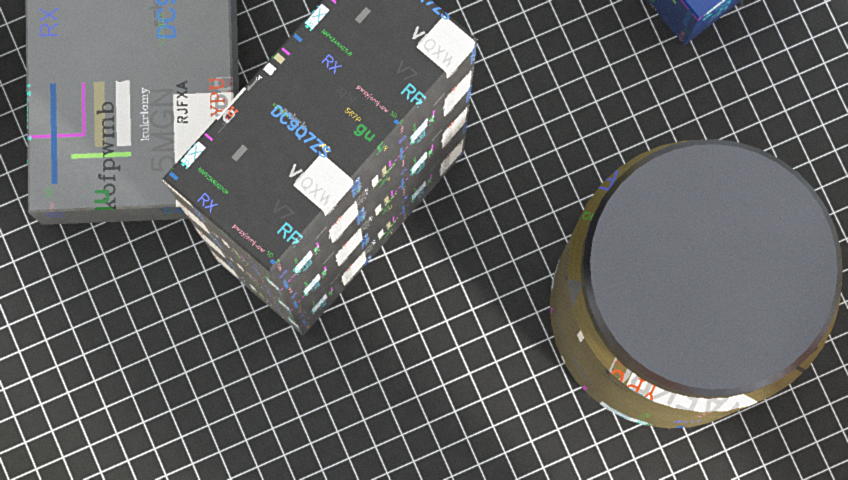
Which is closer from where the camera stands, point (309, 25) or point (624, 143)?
point (309, 25)

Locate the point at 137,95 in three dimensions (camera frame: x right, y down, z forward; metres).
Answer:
(-0.101, -0.051, 0.739)

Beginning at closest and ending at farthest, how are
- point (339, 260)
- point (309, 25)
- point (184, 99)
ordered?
point (309, 25) → point (339, 260) → point (184, 99)

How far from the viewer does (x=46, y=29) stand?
2.437 feet

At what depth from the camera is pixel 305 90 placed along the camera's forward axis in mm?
591

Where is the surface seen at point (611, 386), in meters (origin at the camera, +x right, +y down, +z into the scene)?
(0.061, 0.048, 0.685)

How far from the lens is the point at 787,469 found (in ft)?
2.460

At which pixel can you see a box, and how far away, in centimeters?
(329, 149), 58.9 centimeters

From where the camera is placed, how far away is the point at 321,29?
59.4 centimetres

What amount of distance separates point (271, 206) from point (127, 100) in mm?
170

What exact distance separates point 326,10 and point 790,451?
26.4 cm

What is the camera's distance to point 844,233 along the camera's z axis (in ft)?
2.502

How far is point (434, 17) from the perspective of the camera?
0.594 metres

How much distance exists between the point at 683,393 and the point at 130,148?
22.0 cm

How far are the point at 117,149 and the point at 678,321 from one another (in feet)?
0.710

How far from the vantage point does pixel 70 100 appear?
0.739m

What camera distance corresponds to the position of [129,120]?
2.421ft

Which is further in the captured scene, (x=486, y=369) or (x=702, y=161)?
(x=486, y=369)
